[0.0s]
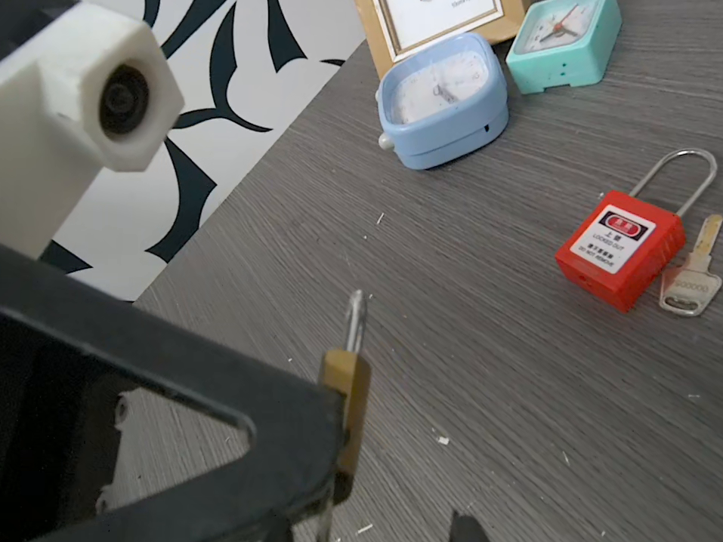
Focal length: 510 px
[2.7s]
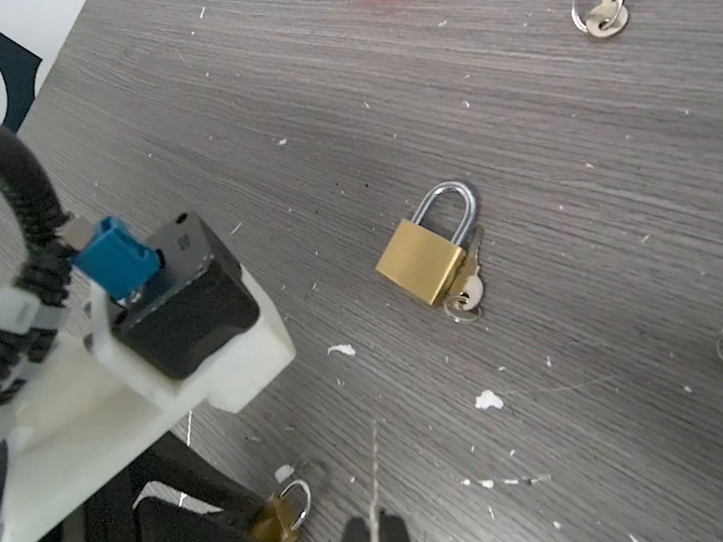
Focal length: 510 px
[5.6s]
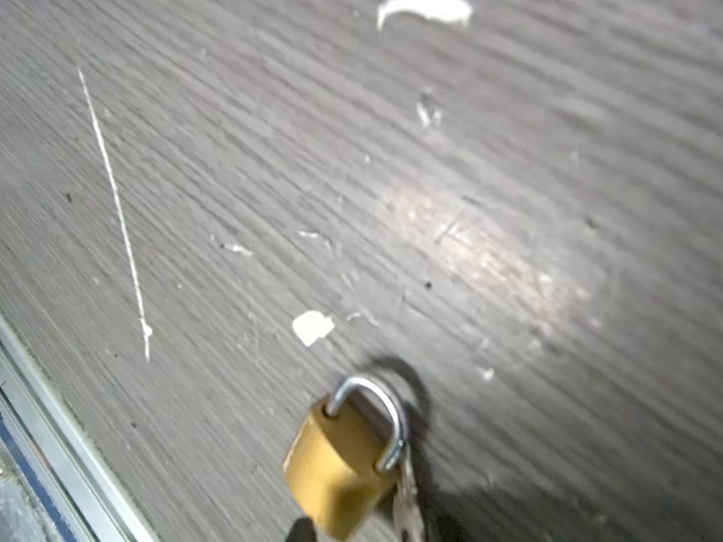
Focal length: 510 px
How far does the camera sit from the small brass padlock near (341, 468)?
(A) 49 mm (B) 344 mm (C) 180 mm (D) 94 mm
(D) 94 mm
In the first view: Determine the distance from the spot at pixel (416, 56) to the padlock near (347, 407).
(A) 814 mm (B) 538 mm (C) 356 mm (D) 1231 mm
(C) 356 mm
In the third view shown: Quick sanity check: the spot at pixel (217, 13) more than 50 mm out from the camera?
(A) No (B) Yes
(B) Yes
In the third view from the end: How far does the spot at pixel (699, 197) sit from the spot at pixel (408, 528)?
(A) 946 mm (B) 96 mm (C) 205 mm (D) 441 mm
(C) 205 mm
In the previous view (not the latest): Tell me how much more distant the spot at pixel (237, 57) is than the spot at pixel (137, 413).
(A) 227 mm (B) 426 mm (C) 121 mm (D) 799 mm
(A) 227 mm
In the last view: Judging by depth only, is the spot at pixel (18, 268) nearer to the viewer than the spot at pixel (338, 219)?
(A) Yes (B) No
(B) No
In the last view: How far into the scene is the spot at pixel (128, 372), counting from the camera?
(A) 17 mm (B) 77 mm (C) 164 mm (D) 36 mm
(C) 164 mm
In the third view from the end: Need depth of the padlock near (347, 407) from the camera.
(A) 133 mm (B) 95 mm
(B) 95 mm
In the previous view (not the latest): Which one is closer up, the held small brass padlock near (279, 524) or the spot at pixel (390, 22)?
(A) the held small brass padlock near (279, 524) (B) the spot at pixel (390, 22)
(A) the held small brass padlock near (279, 524)
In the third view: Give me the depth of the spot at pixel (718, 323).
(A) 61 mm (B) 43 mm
(A) 61 mm
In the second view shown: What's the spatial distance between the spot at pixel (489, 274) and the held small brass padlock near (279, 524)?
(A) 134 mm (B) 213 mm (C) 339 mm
(A) 134 mm
